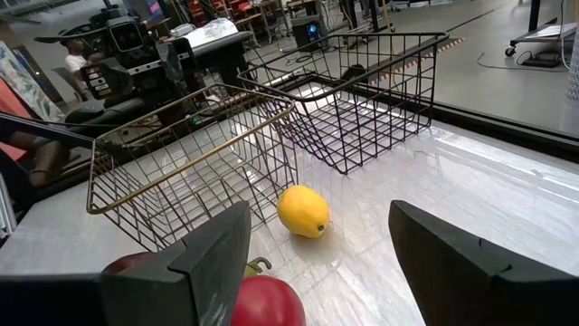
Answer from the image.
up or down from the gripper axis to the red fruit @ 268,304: down
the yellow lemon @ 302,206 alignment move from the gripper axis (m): 0.002 to the left and 0.091 down
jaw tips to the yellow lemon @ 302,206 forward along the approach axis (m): 0.172
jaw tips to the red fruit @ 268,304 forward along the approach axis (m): 0.053
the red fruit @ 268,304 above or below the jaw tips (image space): below
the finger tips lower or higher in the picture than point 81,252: higher
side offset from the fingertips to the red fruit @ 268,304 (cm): 2.8 to the left
